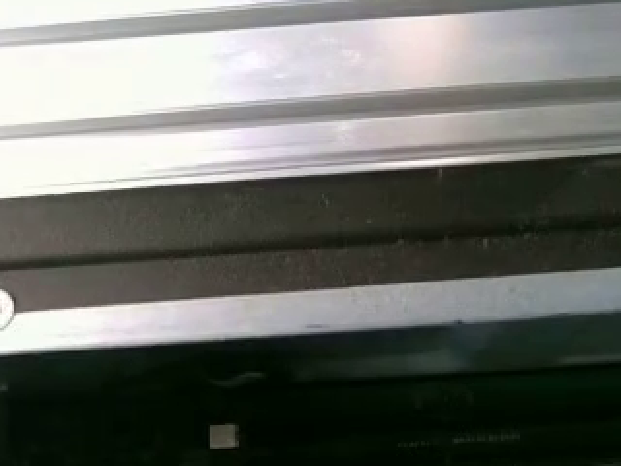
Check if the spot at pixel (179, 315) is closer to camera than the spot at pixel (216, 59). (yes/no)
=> yes
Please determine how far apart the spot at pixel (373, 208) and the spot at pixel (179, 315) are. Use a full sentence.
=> From the spot at pixel (373, 208) to the spot at pixel (179, 315) it is 2.5 centimetres.
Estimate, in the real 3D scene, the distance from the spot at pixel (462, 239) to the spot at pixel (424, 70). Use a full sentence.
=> The spot at pixel (462, 239) and the spot at pixel (424, 70) sit about 20.5 centimetres from each other.
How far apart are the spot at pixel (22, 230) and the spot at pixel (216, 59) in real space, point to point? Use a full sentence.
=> Measured point to point, the spot at pixel (22, 230) and the spot at pixel (216, 59) are 21.0 centimetres apart.
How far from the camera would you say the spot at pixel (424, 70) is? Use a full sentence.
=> From where the picture was taken, the spot at pixel (424, 70) is about 28.2 centimetres away.
